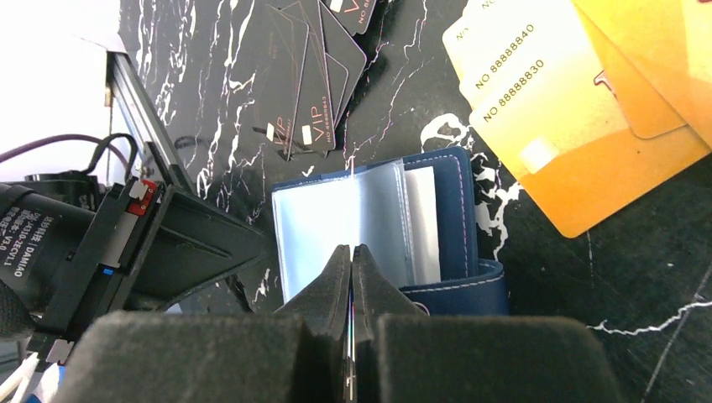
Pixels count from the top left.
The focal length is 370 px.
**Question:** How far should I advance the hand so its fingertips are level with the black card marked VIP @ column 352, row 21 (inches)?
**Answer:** Approx. 4.0in.

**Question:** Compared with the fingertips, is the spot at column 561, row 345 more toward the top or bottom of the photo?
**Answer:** Bottom.

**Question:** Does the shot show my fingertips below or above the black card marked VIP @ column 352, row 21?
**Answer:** Below.

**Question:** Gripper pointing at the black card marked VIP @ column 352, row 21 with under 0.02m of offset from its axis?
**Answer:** No.

